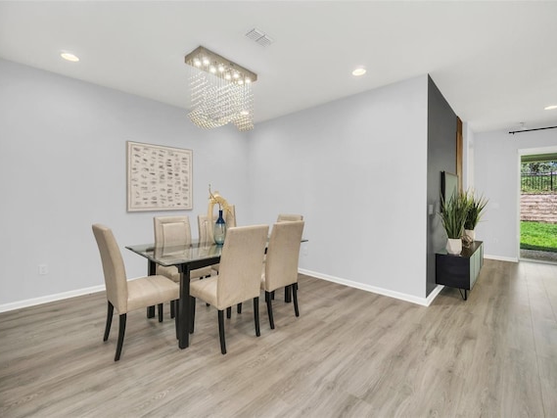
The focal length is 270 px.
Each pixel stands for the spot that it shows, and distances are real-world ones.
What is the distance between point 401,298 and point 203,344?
7.68 feet

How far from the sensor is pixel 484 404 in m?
1.66

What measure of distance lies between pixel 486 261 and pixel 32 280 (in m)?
7.26

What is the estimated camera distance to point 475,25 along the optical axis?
7.51 feet

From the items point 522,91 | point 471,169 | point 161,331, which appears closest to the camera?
point 161,331

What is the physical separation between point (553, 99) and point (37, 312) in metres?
6.83

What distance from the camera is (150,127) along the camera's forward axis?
12.7ft

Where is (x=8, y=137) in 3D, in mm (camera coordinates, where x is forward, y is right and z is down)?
(2752, -2820, -744)

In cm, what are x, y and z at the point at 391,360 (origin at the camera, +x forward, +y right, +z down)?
(208, 84, 114)

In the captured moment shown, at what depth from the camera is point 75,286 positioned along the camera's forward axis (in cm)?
322

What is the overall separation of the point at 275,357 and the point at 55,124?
11.3 feet

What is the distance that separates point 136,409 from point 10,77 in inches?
135

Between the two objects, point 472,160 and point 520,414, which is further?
point 472,160

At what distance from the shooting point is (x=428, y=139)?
3172mm

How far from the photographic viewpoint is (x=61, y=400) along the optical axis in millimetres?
1574

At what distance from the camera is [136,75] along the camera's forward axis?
3.13 m

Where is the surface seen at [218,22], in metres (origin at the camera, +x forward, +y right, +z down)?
(2.20, -0.49, -1.51)

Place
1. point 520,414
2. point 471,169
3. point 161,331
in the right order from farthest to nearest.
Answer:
point 471,169 → point 161,331 → point 520,414

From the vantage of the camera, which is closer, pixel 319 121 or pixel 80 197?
pixel 80 197

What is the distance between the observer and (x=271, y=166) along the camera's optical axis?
16.0 ft

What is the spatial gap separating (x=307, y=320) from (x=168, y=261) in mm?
1482

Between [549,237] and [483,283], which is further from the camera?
[549,237]

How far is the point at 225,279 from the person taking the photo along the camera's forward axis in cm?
212
